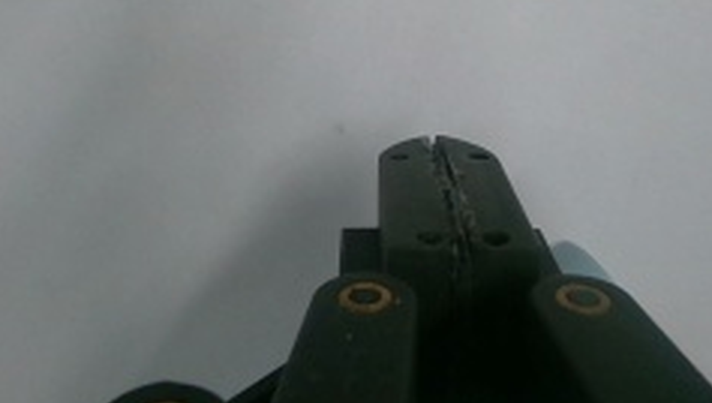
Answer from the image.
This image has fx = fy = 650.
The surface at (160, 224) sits 12 centimetres from the camera.
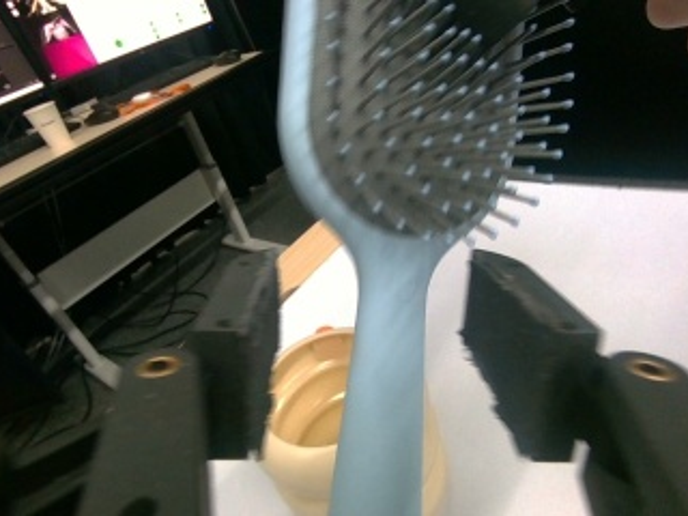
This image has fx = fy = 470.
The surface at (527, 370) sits 8 centimetres from the camera.
